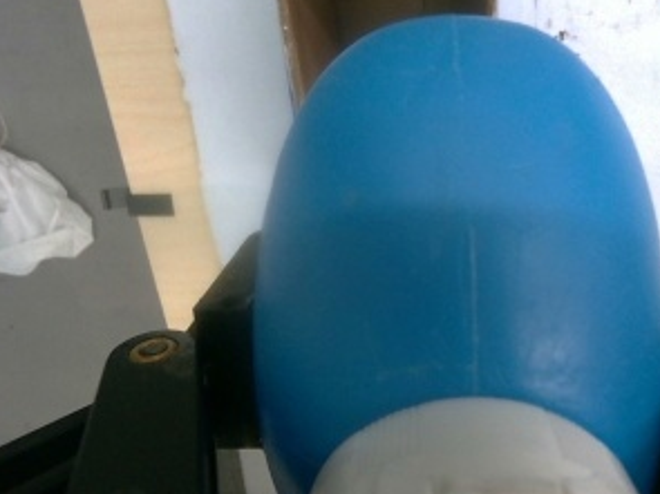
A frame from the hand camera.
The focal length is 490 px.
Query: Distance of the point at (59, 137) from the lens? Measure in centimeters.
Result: 115.4 centimeters
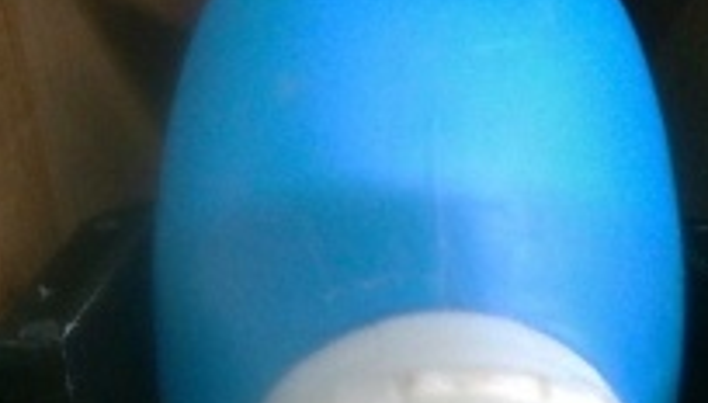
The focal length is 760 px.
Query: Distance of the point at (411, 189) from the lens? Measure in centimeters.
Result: 6.2 centimeters
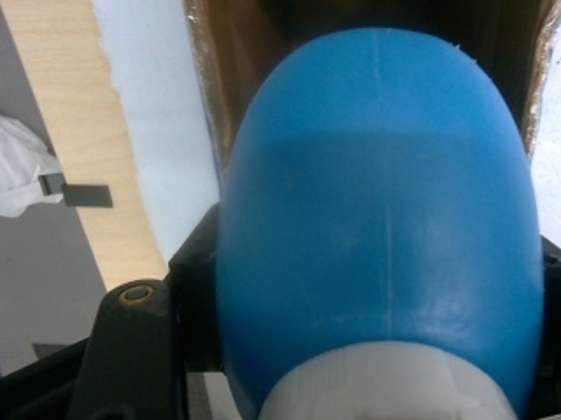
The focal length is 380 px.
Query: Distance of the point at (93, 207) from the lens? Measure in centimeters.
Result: 35.8 centimeters
